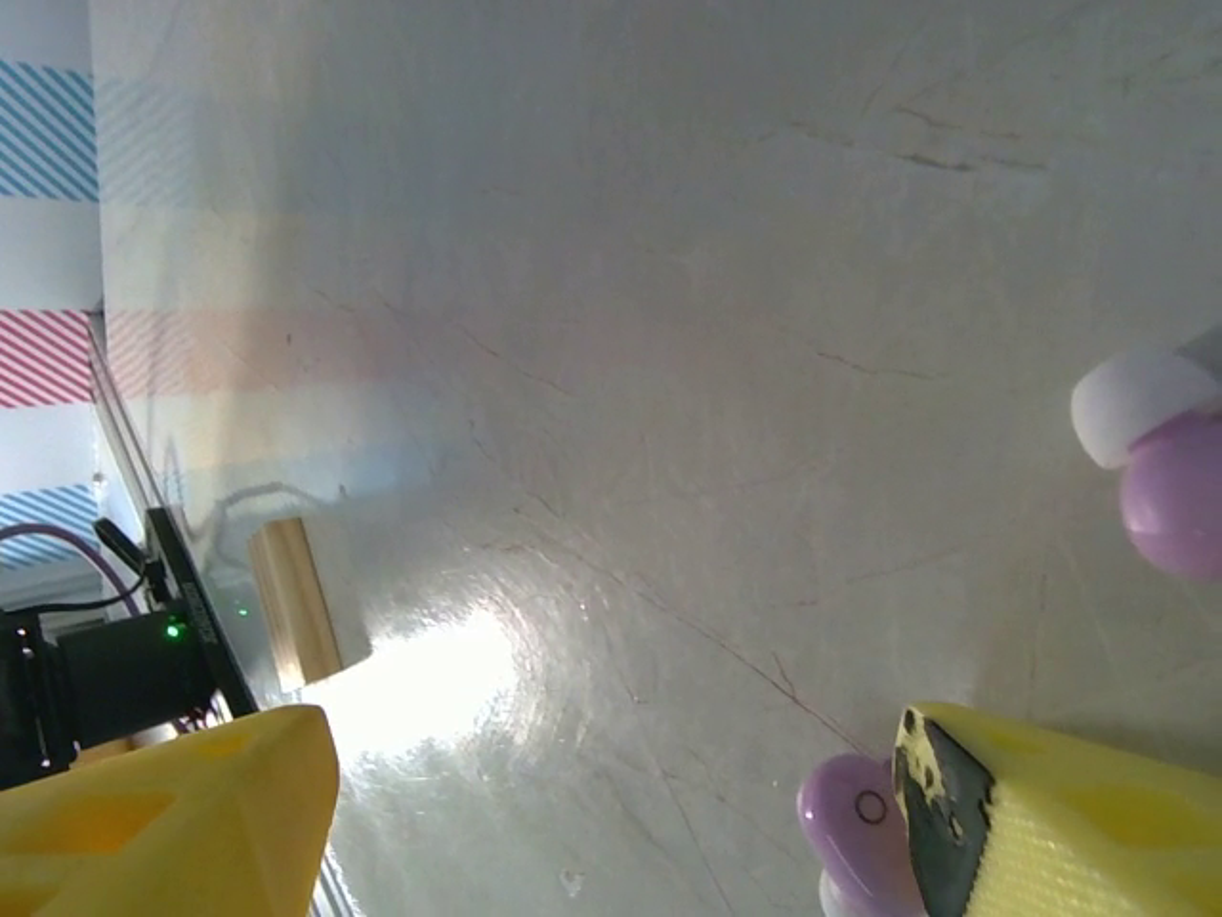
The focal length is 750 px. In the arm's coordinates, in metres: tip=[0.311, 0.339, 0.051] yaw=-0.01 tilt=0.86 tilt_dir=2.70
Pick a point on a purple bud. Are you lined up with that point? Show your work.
Purple bud: pixel (854, 824)
Where the gripper would land if lowered vertically: (790, 657)
Gap right in the image ≈ 0.019 m
Gap up in the image ≈ -0.015 m
Image right, in the arm's axes = (cos(yaw), sin(yaw)) = (cos(-0.01), sin(-0.01)) = (1.000, -0.010)
Image up, in the arm's axes = (-sin(yaw), cos(yaw)) = (0.010, 1.000)
Move = gap right × image right + gap up × image up = 0.019 × (1.000, -0.010) + (-0.015) × (0.010, 1.000) = (0.019, -0.015) m
New position = tip + move = (0.311, 0.339) + (0.019, -0.015) = (0.330, 0.324) m
Distance to move = √(0.019² + (-0.015)²) = 0.024 m
Lined up (within 0.02 m)? 0.024 ≥ 0.02, so no
